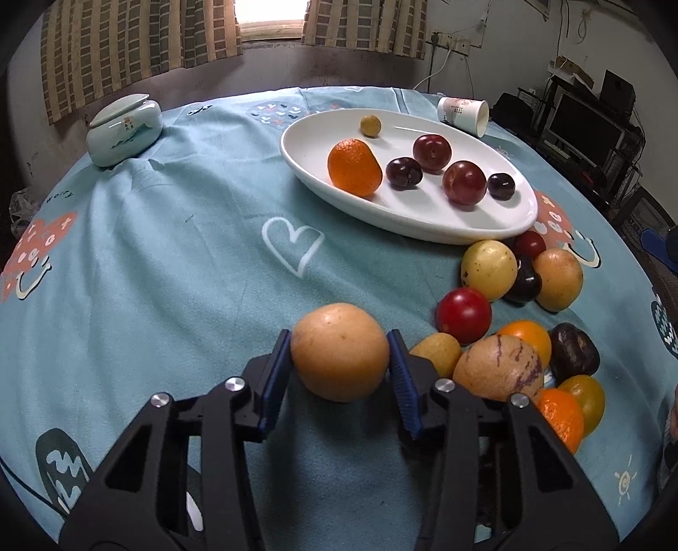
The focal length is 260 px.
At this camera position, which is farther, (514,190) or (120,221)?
(514,190)

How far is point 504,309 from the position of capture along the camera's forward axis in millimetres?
148

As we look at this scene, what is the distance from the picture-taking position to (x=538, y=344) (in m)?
0.096

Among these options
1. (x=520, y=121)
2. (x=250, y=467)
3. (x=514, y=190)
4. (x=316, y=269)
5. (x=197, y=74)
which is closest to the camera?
(x=250, y=467)

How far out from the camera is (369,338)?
0.335ft

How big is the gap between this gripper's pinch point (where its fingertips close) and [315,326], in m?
0.029

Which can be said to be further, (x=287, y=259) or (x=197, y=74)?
(x=197, y=74)

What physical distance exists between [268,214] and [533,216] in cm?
21.0

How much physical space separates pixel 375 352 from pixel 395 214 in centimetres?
7.9

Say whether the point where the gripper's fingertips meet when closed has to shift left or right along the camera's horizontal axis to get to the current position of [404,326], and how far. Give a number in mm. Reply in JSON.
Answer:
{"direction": "right", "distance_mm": 35}

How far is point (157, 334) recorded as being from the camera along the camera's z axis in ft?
0.389

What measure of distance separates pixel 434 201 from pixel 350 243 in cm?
9.2

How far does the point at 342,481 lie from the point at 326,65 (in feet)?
3.642

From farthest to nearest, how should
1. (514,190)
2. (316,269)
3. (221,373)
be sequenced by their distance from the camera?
(514,190), (316,269), (221,373)

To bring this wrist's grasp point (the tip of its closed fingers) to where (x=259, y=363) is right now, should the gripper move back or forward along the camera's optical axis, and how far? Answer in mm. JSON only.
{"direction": "back", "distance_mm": 37}

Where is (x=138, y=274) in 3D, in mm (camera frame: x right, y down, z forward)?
(-138, 4, 140)

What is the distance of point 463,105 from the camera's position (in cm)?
34.7

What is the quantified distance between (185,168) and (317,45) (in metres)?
0.766

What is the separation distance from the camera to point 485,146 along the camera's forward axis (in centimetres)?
26.5

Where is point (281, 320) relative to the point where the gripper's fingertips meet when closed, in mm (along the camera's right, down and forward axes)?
(-30, -7, 4)

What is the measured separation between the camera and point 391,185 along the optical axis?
21.7 centimetres

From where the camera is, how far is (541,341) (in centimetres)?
9.7

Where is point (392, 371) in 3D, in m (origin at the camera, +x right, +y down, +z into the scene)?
(0.023, 0.045, 0.105)

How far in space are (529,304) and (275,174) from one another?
0.787 feet

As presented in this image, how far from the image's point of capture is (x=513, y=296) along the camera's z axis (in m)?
0.145

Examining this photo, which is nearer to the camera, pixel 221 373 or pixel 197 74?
pixel 221 373

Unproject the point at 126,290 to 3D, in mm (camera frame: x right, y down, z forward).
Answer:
(-142, 15, 131)
